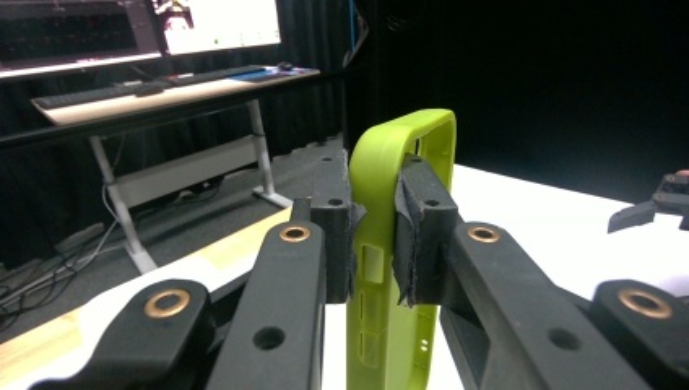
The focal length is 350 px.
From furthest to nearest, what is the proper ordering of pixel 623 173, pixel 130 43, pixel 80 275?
pixel 80 275 → pixel 130 43 → pixel 623 173

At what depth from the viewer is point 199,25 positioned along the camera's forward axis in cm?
157.6

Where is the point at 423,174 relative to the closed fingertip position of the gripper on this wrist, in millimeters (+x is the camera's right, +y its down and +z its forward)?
(13, -8, -12)

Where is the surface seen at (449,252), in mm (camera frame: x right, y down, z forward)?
(24, 13, 80)

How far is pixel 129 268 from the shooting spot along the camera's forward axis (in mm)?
1601

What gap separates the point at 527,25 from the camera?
1.05 metres

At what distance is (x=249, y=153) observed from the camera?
197.9cm

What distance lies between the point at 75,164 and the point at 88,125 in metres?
1.00

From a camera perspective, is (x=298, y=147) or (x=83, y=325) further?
(x=298, y=147)

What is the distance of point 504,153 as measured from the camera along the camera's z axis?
1230 millimetres

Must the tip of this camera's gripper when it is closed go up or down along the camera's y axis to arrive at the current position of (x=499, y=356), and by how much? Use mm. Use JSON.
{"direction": "down", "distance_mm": 24}

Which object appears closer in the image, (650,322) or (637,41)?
(650,322)

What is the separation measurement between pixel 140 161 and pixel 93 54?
0.59 meters

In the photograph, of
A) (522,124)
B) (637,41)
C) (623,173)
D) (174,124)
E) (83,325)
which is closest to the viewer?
(83,325)

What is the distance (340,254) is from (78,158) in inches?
82.14

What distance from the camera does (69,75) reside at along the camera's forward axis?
1442 millimetres

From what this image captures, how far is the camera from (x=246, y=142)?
1.94m

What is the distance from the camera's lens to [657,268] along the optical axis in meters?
0.41

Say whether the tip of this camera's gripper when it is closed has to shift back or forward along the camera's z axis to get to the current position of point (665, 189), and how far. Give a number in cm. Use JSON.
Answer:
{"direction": "forward", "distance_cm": 20.9}

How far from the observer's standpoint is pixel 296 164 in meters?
2.52

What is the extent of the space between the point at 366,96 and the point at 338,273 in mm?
1624

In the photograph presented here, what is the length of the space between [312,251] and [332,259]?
15 mm

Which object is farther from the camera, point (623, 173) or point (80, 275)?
point (80, 275)

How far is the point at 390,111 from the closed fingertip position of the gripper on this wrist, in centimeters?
159.9

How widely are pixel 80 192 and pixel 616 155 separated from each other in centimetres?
222.3

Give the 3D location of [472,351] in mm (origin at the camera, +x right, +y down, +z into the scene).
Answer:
(26, 32, 71)

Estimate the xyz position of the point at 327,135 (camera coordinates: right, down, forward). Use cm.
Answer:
(-13.6, -48.4, 285.8)
